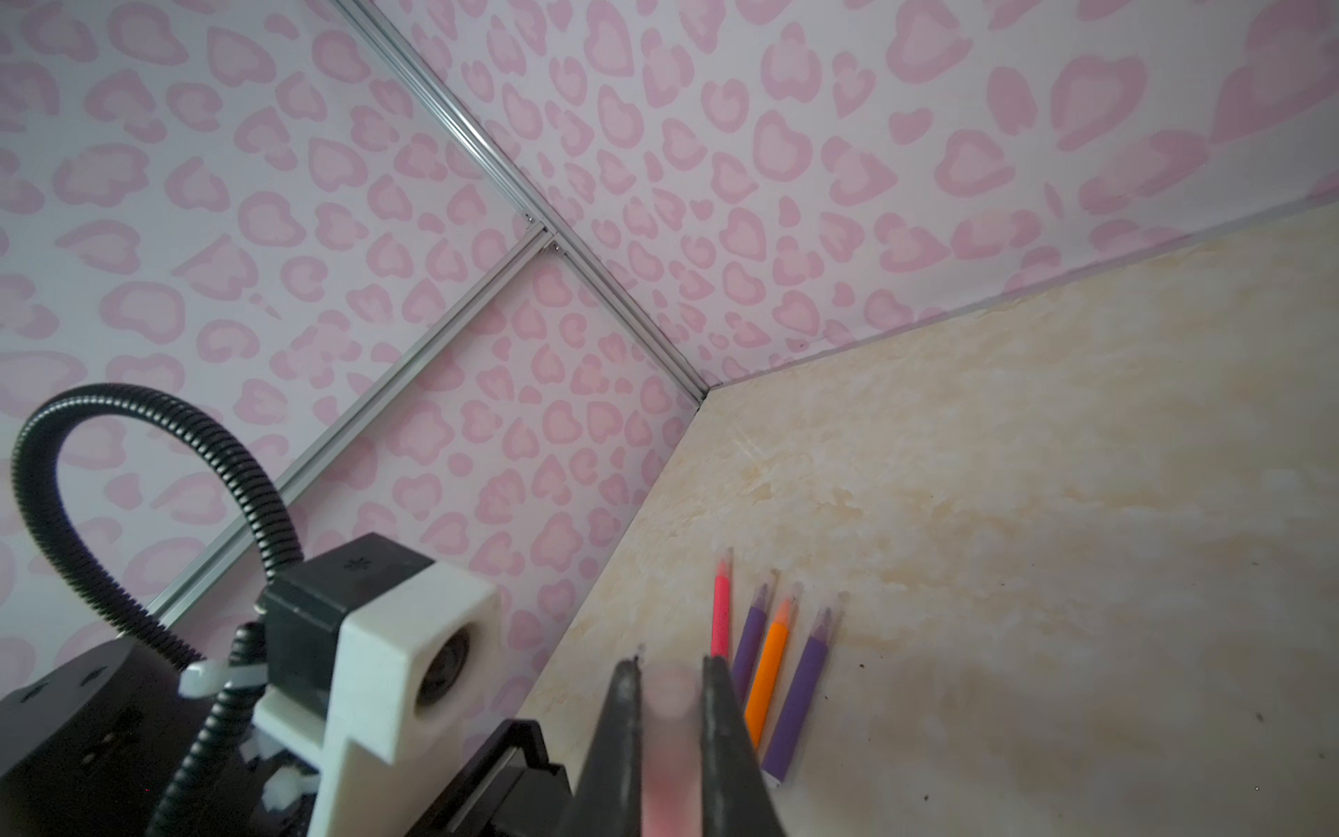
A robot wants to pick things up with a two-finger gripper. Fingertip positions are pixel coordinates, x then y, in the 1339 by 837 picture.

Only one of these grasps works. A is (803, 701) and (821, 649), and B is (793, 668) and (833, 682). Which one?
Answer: B

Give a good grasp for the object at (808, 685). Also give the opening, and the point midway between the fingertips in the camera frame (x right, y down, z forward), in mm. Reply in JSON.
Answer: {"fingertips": [[784, 691], [826, 702]], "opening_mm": 38, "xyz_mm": [103, 193, 348]}

